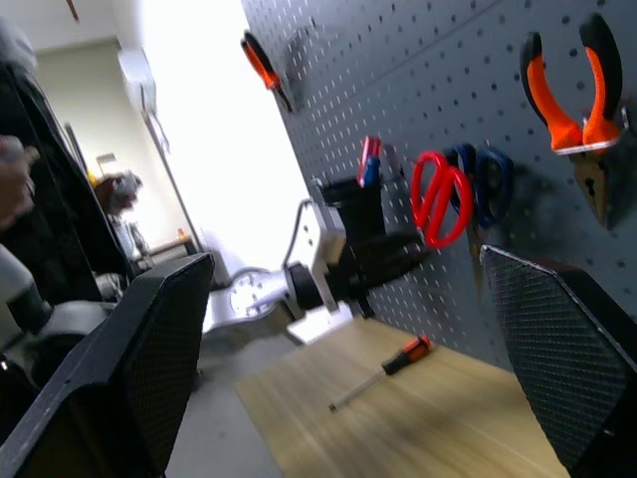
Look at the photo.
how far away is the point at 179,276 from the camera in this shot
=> 0.081 m
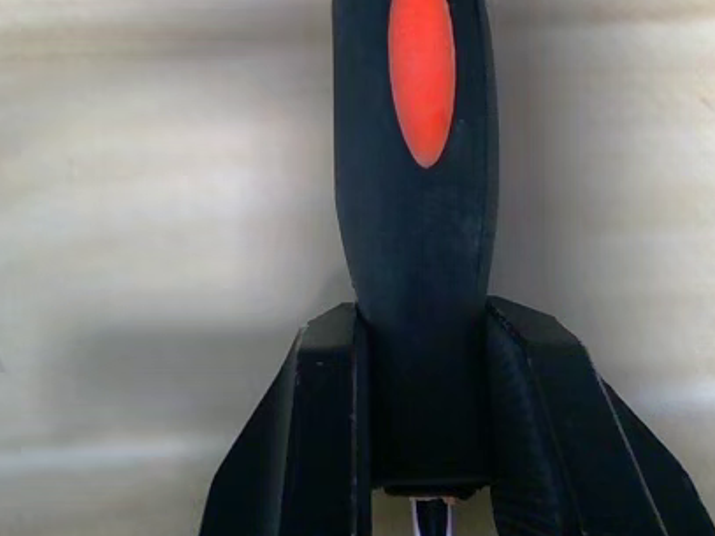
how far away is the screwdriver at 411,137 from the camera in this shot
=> 0.091 m
